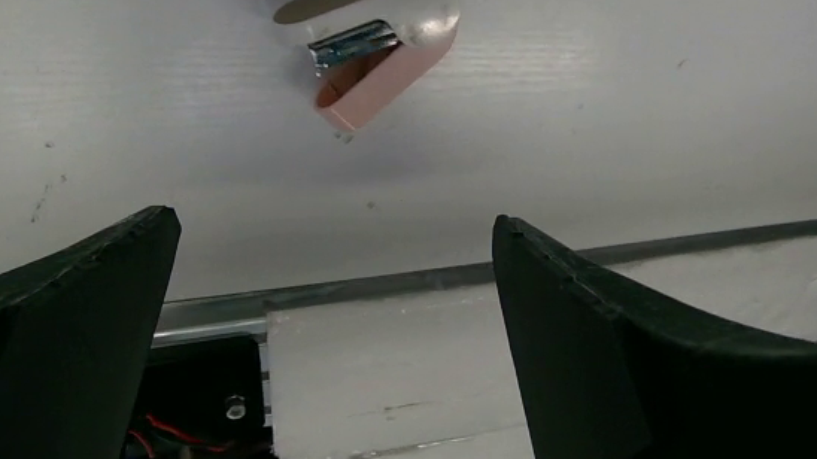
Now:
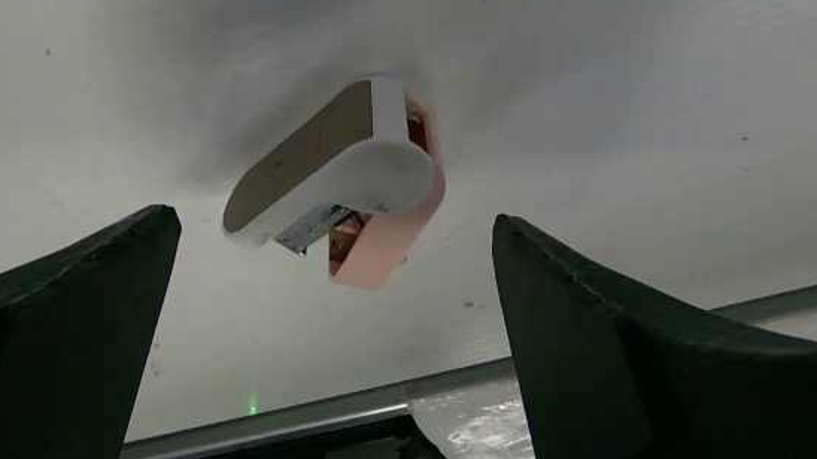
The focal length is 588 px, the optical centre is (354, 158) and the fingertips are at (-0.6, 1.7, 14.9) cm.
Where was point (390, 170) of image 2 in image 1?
[437, 9]
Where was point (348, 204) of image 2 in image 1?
[394, 27]
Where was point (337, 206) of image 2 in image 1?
[387, 25]
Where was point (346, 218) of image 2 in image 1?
[384, 39]
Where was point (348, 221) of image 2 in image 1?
[382, 43]
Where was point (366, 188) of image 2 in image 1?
[412, 18]
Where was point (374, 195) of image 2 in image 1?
[414, 26]
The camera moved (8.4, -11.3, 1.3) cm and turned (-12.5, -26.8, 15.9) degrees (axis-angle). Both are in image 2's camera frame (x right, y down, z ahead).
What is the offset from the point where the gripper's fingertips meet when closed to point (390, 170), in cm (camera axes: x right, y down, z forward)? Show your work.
Match in image 1: (437, 9)
Lens distortion: small
With the camera's turn undone = (437, 9) rotated by (12.5, 26.8, -15.9) degrees = (702, -253)
Shift in y = -253 − 170 = -423 px
Pixels from centre = -253 − 158 = -411 px
Depth = (focal length × move down − pixels from centre × move ahead) ÷ shift = (588 × (-11.3) − (-411) × 1.3) ÷ (-423) = (-6644.4 − (-534.3)) ÷ (-423) = -6110.1 ÷ (-423) = 14.4 cm
Right of the camera = (x − centre x) × depth ÷ focal length = (390 − 354) × 14.4 ÷ 588 = 0.9 cm
Down from the camera = (y − centre y) × depth ÷ focal length = (170 − 158) × 14.4 ÷ 588 = 0.3 cm
From the fingertips = (right, down, depth) − fingertips = (0.9, 0.3, 14.4) − (-0.6, 1.7, 14.9) = (1.5, -1.4, -0.5) cm
Between the fingers? maybe
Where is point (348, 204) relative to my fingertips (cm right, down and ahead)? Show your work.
Match in image 1: (394, 27)
Lens distortion: small
With the camera's turn undone = (394, 27) rotated by (12.5, 26.8, -15.9) degrees = (646, -201)
Shift in y = -201 − 204 = -405 px
Pixels from centre = -201 − 158 = -359 px
Depth = (focal length × move down − pixels from centre × move ahead) ÷ shift = (588 × (-11.3) − (-359) × 1.3) ÷ (-405) = (-6644.4 − (-466.7)) ÷ (-405) = -6177.7 ÷ (-405) = 15.3 cm
Right of the camera = (x − centre x) × depth ÷ focal length = (348 − 354) × 15.3 ÷ 588 = -0.2 cm
Down from the camera = (y − centre y) × depth ÷ focal length = (204 − 158) × 15.3 ÷ 588 = 1.2 cm
From the fingertips = (right, down, depth) − fingertips = (-0.2, 1.2, 15.3) − (-0.6, 1.7, 14.9) = (0.4, -0.5, 0.4) cm
Between the fingers? maybe
